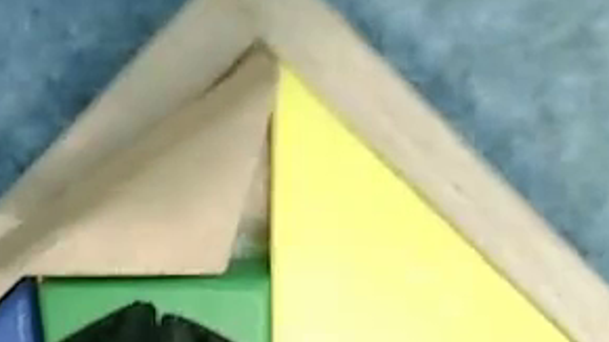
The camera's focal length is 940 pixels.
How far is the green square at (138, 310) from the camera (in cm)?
14.8
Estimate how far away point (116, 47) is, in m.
0.14
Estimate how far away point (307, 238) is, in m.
0.14
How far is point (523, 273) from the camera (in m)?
0.14
